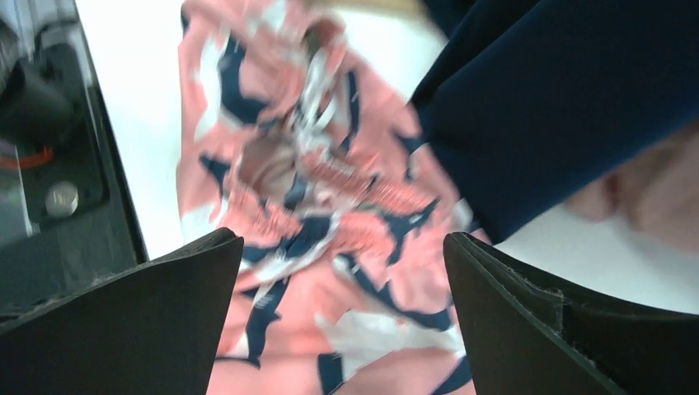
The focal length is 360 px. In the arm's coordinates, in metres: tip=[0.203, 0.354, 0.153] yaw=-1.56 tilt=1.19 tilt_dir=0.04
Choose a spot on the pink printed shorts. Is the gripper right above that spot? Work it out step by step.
Pink printed shorts: at (330, 189)
Going straight down, the gripper lands at: (351, 265)
Offset right in the image ≈ -0.016 m
Offset up in the image ≈ 0.057 m
Image right, in the arm's axes = (cos(yaw), sin(yaw)) = (cos(-1.56), sin(-1.56)) = (0.011, -1.000)
Image up, in the arm's axes = (-sin(yaw), cos(yaw)) = (1.000, 0.011)
Move = offset right * image right + offset up * image up = -0.016 * (0.011, -1.000) + 0.057 * (1.000, 0.011) = (0.057, 0.017) m
Goal = tip + move = (0.203, 0.354) + (0.057, 0.017) = (0.260, 0.371) m
Length of the move = sqrt(0.057^2 + 0.017^2) = 0.059 m
Lined up (within 0.02 m)? 0.059 >= 0.02, so no
